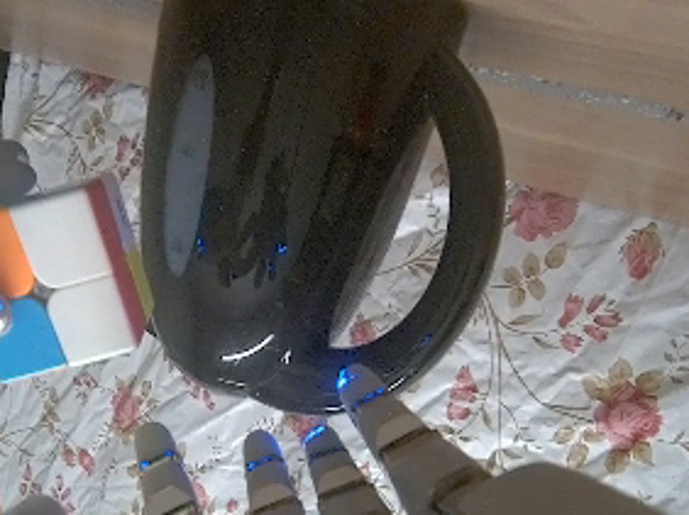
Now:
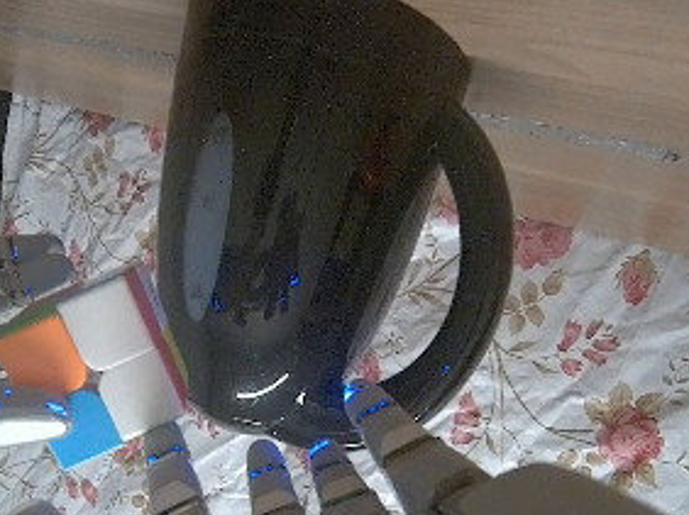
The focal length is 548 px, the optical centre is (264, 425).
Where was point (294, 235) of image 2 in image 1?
[277, 187]
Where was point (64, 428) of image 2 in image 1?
moved
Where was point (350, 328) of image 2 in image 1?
[336, 289]
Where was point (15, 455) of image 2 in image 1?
[13, 421]
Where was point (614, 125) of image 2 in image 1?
[615, 80]
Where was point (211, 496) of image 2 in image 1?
[206, 470]
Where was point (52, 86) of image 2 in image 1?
[51, 45]
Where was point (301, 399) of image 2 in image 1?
[286, 358]
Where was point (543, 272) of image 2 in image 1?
[546, 244]
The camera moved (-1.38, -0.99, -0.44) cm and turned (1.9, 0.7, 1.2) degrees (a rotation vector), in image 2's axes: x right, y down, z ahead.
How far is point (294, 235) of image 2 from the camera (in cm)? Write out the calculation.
Same point in image 1: (277, 187)
Lens distortion: small, but non-square pixels can throw off triangulation
Estimated depth ≈ 26.6 cm
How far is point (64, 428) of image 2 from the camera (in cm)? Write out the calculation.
Same point in image 1: it moved, so can't triangulate
Estimated depth ≈ 18.1 cm
